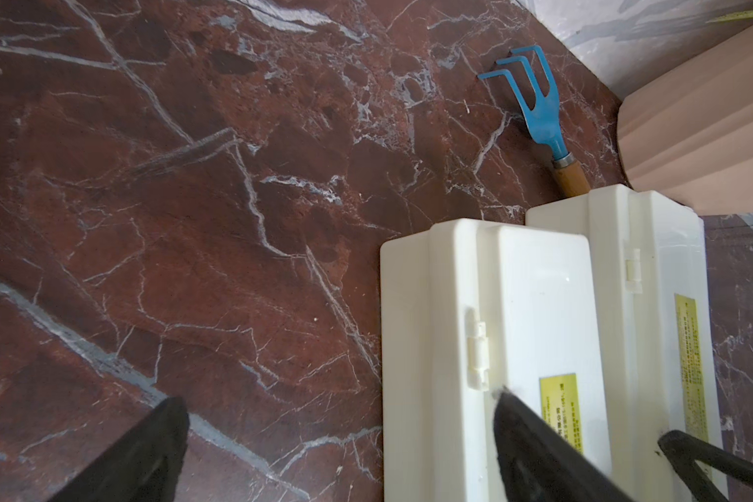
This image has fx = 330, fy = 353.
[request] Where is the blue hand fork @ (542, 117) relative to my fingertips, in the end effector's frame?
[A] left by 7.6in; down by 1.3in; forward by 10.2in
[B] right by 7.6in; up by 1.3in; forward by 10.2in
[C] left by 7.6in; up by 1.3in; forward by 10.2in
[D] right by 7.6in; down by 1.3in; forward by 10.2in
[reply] [B] right by 7.6in; up by 1.3in; forward by 10.2in
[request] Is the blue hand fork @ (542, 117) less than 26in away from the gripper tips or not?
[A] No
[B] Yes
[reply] [B] Yes
